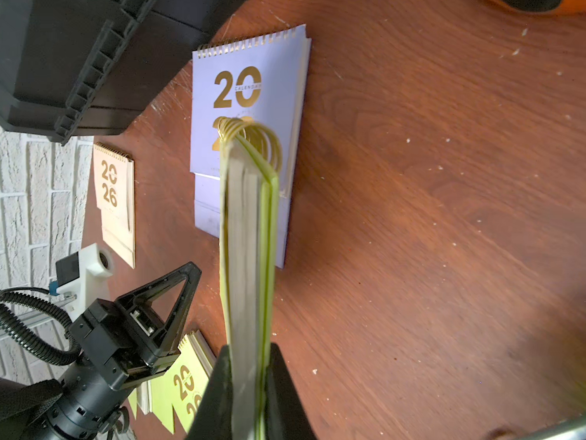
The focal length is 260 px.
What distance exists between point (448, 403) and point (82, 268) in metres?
0.347

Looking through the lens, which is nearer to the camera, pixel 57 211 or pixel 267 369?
pixel 267 369

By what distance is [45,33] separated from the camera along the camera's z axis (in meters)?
0.197

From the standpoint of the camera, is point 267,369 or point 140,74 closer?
point 267,369

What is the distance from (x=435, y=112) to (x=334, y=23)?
10.6 centimetres

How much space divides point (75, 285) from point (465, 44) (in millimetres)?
372

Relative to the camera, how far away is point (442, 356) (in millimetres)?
223

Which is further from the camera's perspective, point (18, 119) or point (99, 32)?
point (18, 119)

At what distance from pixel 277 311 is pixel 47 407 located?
0.217m

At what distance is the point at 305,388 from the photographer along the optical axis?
0.300 m

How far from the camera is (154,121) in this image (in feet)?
1.215

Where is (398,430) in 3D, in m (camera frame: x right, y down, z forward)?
(0.090, 0.172, 0.253)

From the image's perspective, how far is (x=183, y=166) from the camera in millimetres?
351

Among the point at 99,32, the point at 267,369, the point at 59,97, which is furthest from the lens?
the point at 59,97

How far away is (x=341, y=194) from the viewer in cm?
24.0

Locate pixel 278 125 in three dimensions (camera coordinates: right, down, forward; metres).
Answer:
(-0.015, -0.083, 0.246)

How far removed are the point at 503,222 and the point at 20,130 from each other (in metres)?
0.530

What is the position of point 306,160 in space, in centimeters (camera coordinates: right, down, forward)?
(1.1, -5.3, 25.2)

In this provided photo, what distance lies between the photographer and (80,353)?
0.197 meters

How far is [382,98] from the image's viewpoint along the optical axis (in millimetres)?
211

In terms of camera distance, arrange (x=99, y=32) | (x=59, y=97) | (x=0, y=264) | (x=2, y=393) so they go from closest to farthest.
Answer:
(x=2, y=393), (x=99, y=32), (x=59, y=97), (x=0, y=264)

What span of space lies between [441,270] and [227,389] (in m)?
0.188

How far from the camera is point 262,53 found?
0.247 m
